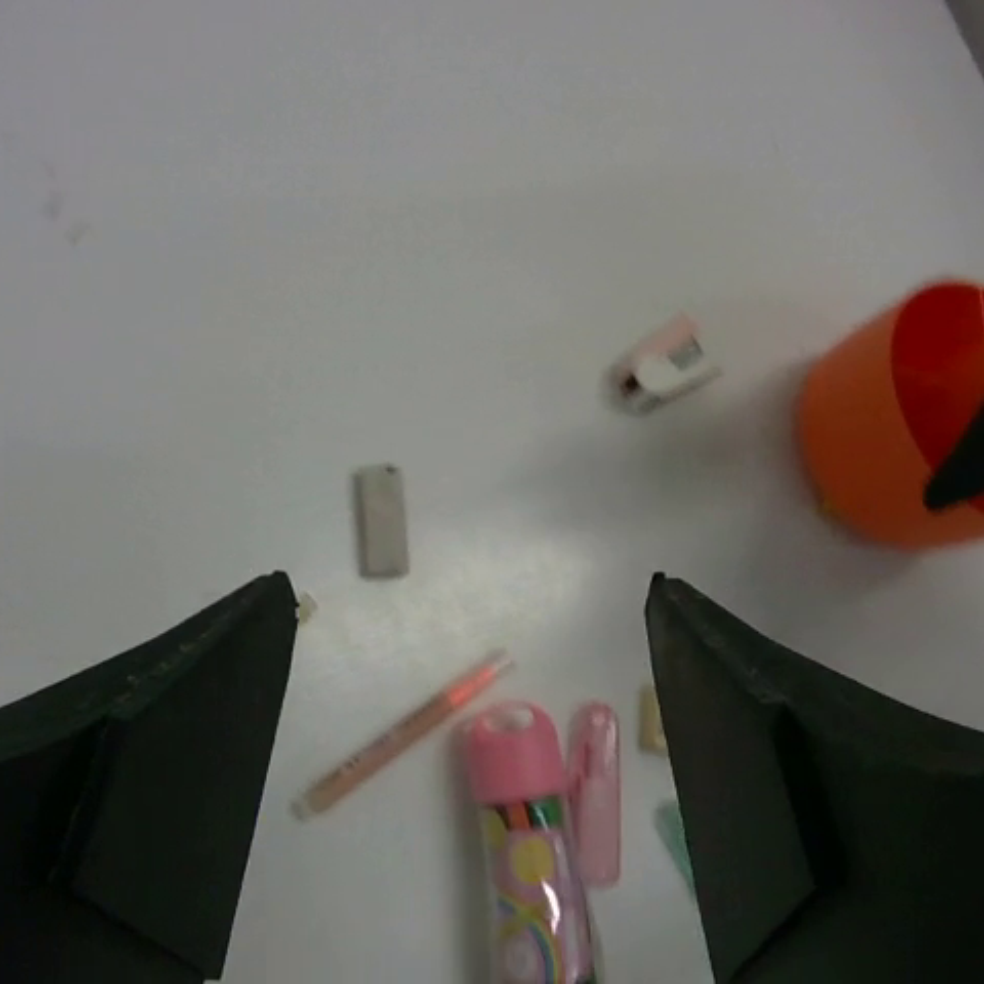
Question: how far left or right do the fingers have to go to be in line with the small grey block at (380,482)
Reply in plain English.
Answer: The arm's lateral step to align the jaws with the small grey block at (380,482) is 5.3 centimeters left.

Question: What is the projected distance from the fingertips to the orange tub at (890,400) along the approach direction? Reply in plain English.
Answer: The axial distance from the jaws to the orange tub at (890,400) is 22.6 centimeters.

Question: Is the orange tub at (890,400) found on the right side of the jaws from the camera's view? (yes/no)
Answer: yes

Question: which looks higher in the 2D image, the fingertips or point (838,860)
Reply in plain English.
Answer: The fingertips are higher in the 2D image.

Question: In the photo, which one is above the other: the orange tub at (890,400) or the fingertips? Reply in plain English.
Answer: In the photo, the orange tub at (890,400) is above the fingertips.

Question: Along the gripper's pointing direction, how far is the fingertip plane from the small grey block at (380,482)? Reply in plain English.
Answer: The forward distance from the fingertips along the gripper's pointing direction to the small grey block at (380,482) is 18.0 centimeters.

